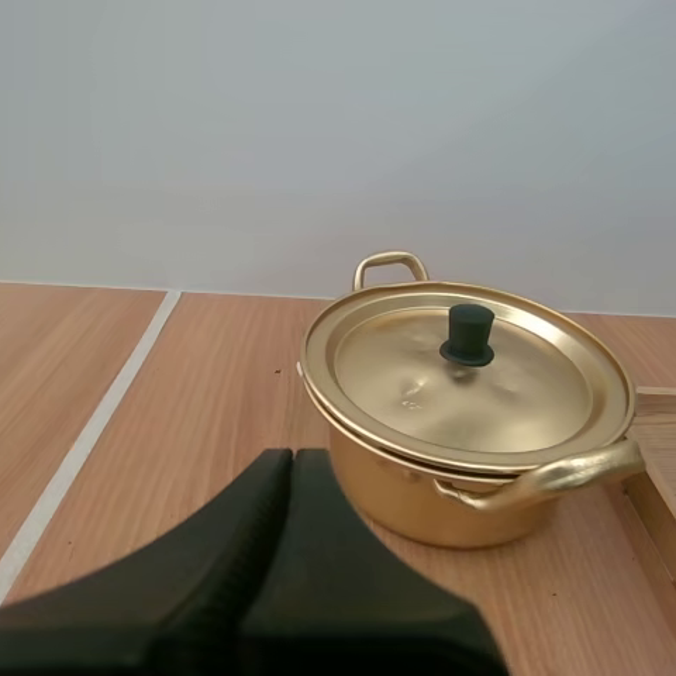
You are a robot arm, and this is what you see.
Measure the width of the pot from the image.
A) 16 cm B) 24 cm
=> A) 16 cm
